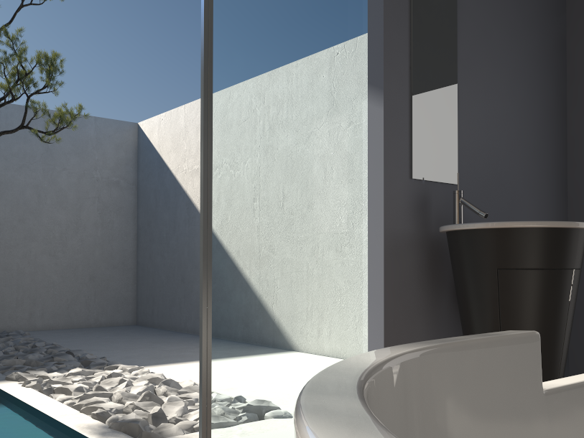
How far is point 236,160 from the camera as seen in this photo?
2556 mm

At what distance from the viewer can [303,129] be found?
2.79m

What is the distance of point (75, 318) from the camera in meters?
7.96

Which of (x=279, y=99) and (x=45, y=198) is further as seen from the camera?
(x=45, y=198)

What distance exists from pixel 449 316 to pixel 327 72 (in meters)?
1.34

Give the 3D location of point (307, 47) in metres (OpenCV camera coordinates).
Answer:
(0.07, -0.75, 2.83)

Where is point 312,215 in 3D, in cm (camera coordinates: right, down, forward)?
(9, -2, 280)

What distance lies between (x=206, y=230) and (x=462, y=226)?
1073 mm

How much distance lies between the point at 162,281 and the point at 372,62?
555 cm

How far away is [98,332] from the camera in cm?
746

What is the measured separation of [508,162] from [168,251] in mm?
5155

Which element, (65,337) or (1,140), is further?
(1,140)

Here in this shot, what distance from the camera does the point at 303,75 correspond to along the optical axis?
281 centimetres

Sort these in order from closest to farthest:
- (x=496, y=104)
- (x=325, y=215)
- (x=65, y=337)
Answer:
1. (x=325, y=215)
2. (x=496, y=104)
3. (x=65, y=337)

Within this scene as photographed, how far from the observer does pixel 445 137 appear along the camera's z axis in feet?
10.6

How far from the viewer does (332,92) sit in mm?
2915

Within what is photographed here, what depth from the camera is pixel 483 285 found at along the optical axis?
2.66m

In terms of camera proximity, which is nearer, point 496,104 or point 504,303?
point 504,303

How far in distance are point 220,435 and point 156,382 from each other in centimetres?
198

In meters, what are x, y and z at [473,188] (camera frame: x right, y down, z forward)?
(0.95, -0.16, 3.37)

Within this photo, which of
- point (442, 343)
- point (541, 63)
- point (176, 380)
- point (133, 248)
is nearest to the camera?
point (442, 343)

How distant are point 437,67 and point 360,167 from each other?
2.21ft

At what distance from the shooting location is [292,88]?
276cm
